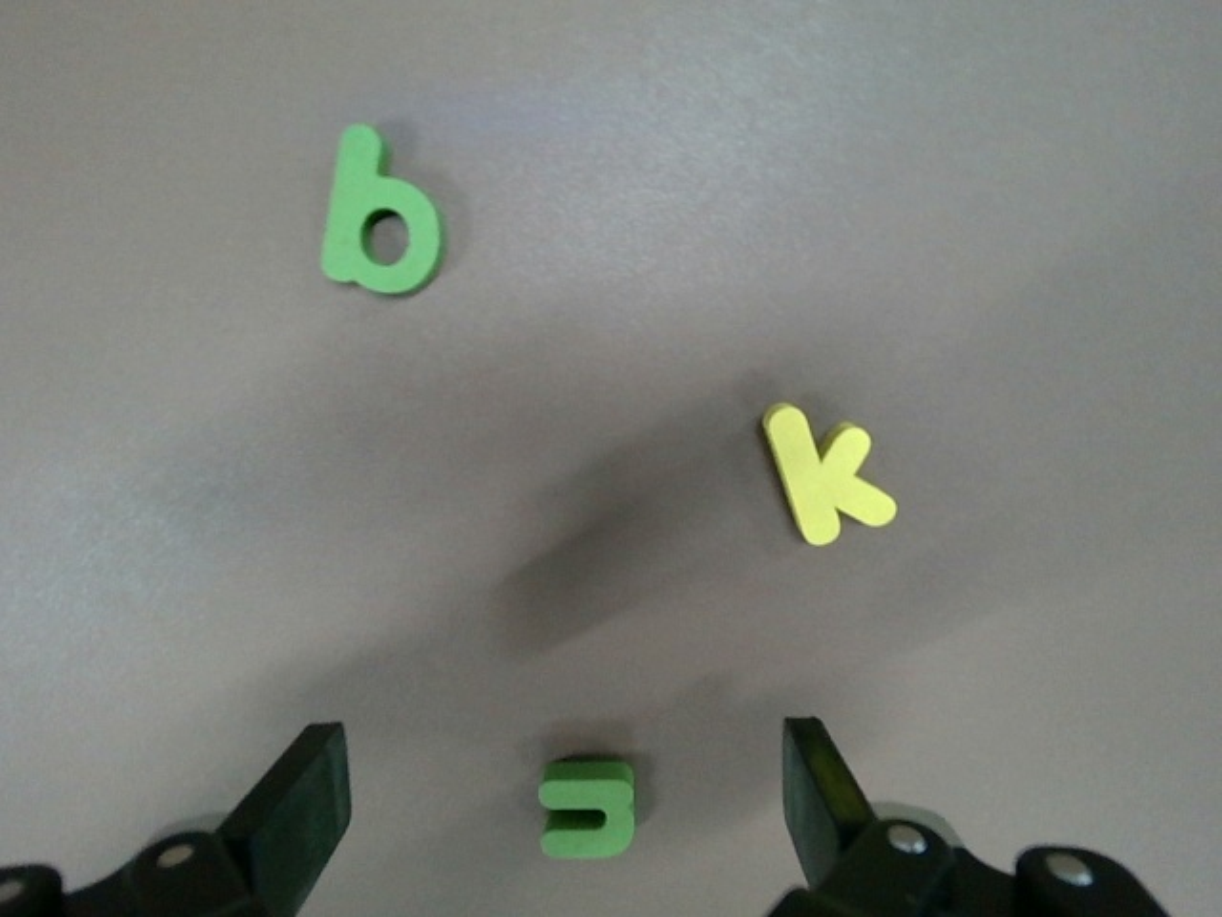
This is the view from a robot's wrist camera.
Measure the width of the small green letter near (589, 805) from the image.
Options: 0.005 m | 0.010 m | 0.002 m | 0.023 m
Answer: 0.023 m
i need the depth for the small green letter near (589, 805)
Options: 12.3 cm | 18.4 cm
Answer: 18.4 cm
